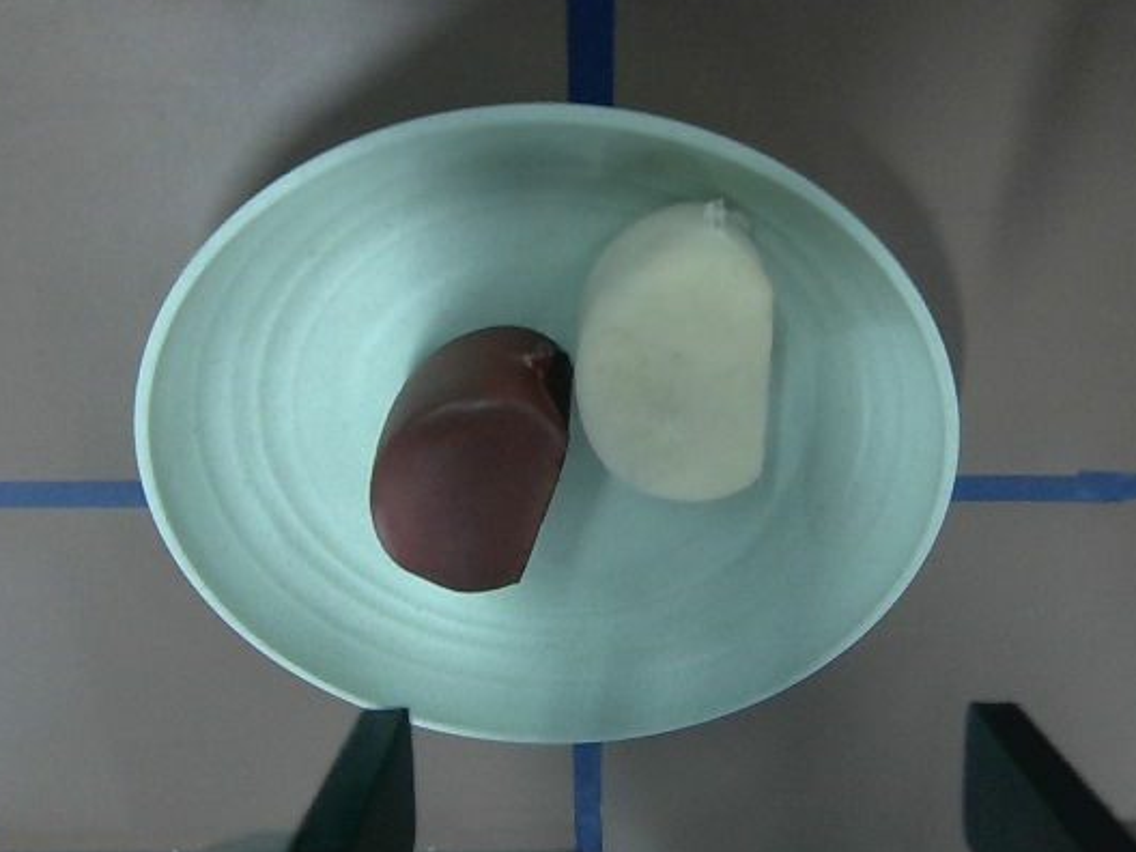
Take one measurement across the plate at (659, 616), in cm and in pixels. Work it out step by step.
Actual span ≈ 19.5 cm
Opposite edges: (136, 422), (956, 422)
Span in pixels = 956 − 136 = 820 px
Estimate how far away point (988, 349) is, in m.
0.28
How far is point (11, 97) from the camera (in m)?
0.24
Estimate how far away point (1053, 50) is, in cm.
23.6
